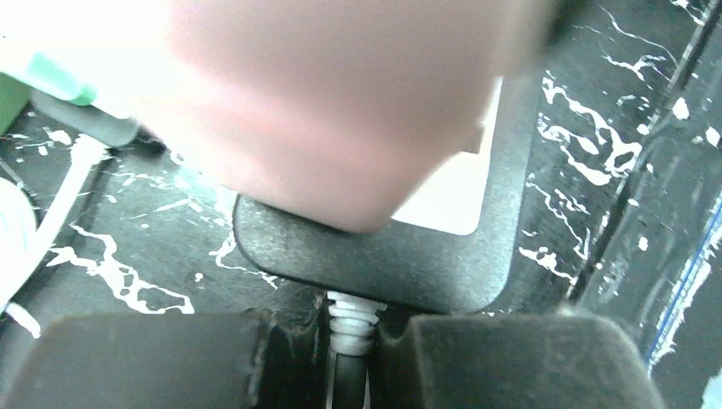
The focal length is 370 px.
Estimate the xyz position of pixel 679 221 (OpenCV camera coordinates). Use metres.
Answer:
(0.221, 0.009, 0.247)

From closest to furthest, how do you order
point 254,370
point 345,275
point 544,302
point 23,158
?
1. point 254,370
2. point 345,275
3. point 23,158
4. point 544,302

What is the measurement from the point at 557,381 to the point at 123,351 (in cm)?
3.7

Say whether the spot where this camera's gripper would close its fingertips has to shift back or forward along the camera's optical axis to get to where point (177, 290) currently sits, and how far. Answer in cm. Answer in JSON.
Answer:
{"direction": "forward", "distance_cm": 5.1}

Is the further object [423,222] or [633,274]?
[633,274]

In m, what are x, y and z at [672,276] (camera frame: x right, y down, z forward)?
(0.216, 0.046, 0.247)

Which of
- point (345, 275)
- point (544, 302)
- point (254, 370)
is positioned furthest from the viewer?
point (544, 302)

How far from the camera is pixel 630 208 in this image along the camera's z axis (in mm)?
242

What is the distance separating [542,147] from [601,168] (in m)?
0.04

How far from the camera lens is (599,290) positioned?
23.9cm

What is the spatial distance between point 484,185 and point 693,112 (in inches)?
10.51

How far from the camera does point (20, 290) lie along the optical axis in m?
0.19

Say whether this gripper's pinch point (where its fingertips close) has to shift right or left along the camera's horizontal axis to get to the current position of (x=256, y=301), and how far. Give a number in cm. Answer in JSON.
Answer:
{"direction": "left", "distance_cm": 5.3}

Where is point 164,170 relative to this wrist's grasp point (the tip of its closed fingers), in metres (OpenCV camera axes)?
(-0.100, -0.038, 0.048)

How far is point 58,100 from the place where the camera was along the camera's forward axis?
0.529 ft

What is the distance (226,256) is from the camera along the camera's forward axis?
204 millimetres

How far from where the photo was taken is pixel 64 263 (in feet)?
0.63

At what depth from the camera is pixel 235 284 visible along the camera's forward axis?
205mm

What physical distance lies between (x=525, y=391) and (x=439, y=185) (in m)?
0.06

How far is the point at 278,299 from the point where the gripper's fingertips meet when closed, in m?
0.08

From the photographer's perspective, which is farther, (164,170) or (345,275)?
(164,170)

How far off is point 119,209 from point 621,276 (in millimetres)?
310

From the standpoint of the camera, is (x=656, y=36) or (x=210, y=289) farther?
(x=656, y=36)

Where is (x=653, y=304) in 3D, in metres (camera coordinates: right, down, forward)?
(0.202, 0.065, 0.246)

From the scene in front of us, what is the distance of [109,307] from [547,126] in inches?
10.87

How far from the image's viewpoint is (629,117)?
239 millimetres

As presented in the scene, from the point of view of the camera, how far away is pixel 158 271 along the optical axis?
0.20m
